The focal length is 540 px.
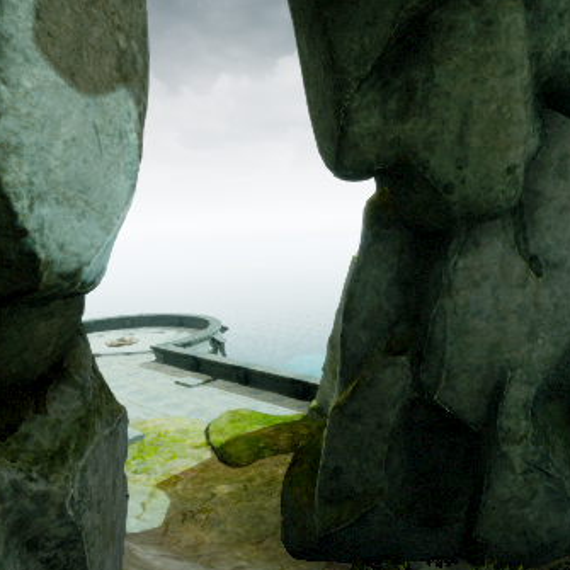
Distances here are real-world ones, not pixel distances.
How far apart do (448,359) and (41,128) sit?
6824 millimetres

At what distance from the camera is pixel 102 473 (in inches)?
205

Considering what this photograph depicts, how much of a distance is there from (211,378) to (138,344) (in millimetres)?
10345

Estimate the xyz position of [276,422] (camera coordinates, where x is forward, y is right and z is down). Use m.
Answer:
(16.71, -0.22, 4.40)

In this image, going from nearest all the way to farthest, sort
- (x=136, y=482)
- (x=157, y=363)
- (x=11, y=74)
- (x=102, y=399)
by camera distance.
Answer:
(x=11, y=74), (x=102, y=399), (x=136, y=482), (x=157, y=363)

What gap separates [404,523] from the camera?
8.95 m

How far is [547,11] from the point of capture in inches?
295

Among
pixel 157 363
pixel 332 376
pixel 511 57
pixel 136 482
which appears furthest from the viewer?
pixel 157 363

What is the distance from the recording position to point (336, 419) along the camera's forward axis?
932 centimetres

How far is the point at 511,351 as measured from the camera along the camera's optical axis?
834 centimetres

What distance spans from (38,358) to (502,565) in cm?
825

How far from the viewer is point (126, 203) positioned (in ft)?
12.8

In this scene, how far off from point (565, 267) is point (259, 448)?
9778 mm

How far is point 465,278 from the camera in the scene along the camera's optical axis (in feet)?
27.1

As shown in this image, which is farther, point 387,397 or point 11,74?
point 387,397

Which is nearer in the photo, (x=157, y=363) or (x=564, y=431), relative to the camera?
(x=564, y=431)

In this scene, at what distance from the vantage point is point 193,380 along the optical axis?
24919 mm

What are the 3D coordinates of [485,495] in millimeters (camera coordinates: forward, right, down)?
(8552, 3421, 3595)

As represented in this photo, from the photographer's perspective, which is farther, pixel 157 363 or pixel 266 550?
pixel 157 363

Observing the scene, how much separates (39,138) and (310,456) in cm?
918

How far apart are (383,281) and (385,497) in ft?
12.2

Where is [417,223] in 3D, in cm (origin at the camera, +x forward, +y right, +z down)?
(878, 216, -92)

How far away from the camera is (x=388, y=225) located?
9.26 m
